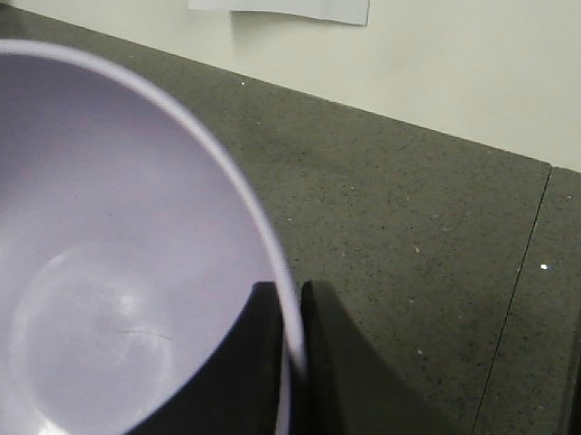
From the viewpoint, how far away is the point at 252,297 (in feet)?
0.35

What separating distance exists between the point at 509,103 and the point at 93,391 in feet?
1.84

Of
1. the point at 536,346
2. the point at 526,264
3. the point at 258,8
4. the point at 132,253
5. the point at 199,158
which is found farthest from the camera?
the point at 258,8

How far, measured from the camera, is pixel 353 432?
0.07 m

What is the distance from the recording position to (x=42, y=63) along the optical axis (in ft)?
0.39

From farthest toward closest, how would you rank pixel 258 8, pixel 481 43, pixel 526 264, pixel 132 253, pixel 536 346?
pixel 258 8 > pixel 481 43 > pixel 526 264 > pixel 536 346 > pixel 132 253

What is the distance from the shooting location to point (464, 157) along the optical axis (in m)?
0.64

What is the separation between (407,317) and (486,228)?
14.4 centimetres

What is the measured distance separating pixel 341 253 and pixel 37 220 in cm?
39.4

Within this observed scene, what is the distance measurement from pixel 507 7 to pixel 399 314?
31.9 centimetres

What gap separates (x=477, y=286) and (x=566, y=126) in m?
0.22

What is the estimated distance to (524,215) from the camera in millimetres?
574

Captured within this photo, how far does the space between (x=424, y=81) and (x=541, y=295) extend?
27.2 centimetres

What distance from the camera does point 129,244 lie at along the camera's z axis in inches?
6.46

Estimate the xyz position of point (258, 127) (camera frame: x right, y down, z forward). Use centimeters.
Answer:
(-4.0, -11.3, 68.6)

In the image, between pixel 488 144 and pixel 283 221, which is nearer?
pixel 283 221

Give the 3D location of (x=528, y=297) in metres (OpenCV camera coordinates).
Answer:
(0.212, 0.071, 0.503)

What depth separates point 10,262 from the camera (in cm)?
16.8

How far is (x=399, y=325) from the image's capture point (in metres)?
0.48

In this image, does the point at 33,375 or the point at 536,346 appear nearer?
the point at 33,375

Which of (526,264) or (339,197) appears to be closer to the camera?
(526,264)

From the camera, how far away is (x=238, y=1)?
0.63 m

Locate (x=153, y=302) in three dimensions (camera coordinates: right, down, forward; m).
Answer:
(-0.040, 0.025, 0.165)
